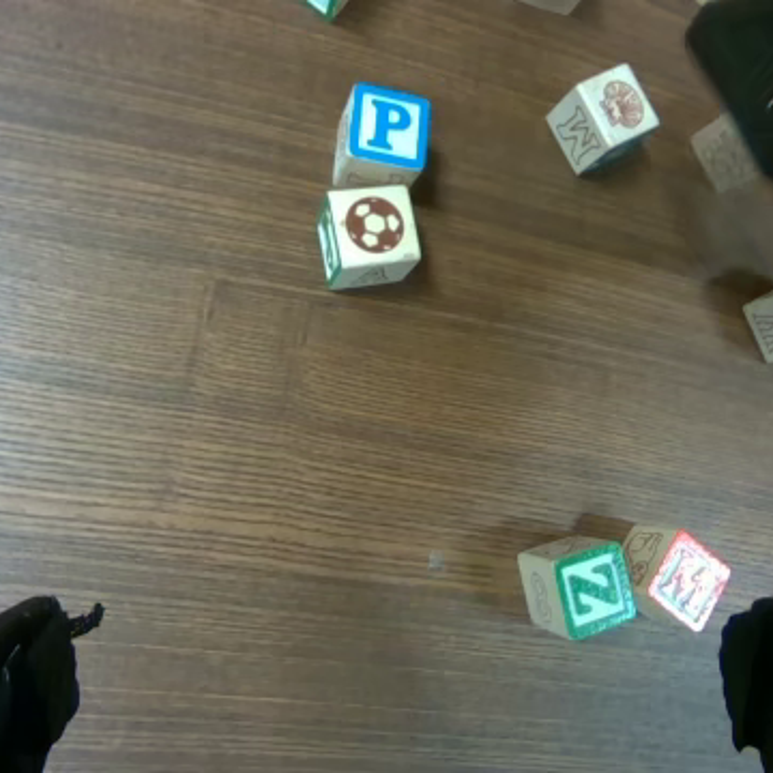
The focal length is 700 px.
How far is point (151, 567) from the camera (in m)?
0.244
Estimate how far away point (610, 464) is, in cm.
30.1
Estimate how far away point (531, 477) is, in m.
0.289
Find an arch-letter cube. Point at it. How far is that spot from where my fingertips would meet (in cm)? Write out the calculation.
Where the fingertips would meet: pixel (403, 634), depth ≈ 9.5 cm
Arch-letter cube: pixel (383, 127), depth ≈ 25.9 cm
Forward = object depth - fingertip depth = 25.9 - 9.5 = 16.4 cm
Right of the fingertips ≈ -0.9 cm
Down from the fingertips ≈ -13.1 cm
Distance = √(forward² + right² + down²) = √(16.4² + (-0.9)² + (-13.1)²) = 21.0 cm
